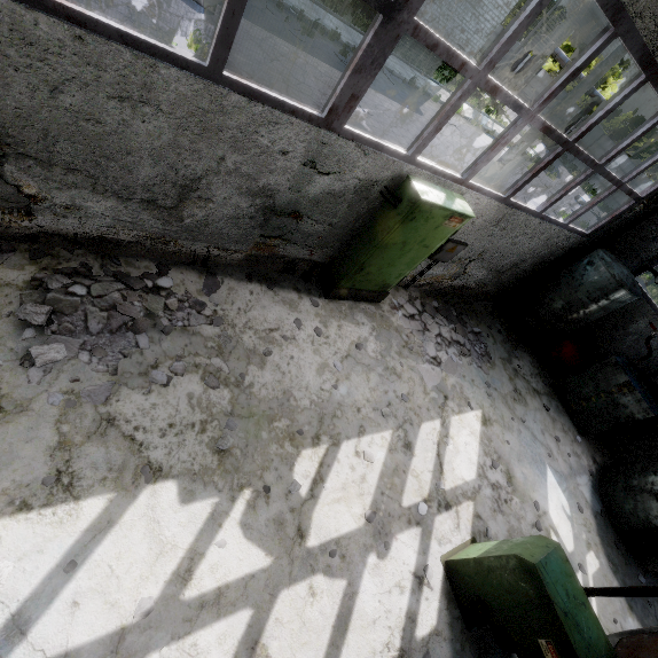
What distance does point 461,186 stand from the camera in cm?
585

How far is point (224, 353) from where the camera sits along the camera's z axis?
16.4ft

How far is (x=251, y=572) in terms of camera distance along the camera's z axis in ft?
12.7

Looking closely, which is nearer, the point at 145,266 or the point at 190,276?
the point at 145,266

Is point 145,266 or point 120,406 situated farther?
point 145,266

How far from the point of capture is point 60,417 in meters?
3.64

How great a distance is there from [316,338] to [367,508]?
2593 mm

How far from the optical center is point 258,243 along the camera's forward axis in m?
5.55

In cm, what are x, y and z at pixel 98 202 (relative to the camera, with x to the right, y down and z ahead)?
(-262, -144, 409)

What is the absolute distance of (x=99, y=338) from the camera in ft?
13.7

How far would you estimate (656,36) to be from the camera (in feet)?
14.5

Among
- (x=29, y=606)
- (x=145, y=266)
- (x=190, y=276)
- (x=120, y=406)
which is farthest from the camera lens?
(x=190, y=276)

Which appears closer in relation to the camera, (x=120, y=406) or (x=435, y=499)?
(x=120, y=406)

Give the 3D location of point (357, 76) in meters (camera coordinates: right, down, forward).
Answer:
(0.29, -2.64, 3.76)

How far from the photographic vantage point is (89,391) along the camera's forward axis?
389 cm

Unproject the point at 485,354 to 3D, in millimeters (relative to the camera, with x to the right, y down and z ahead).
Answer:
(3703, 599, 8754)

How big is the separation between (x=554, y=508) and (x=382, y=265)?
5756 millimetres

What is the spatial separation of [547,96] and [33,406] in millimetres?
7009

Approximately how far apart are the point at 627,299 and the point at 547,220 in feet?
9.45

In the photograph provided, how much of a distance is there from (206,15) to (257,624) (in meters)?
13.9

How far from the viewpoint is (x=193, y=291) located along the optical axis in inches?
206

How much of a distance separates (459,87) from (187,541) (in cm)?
589

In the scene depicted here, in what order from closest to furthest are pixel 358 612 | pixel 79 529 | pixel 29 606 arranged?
pixel 29 606 < pixel 79 529 < pixel 358 612
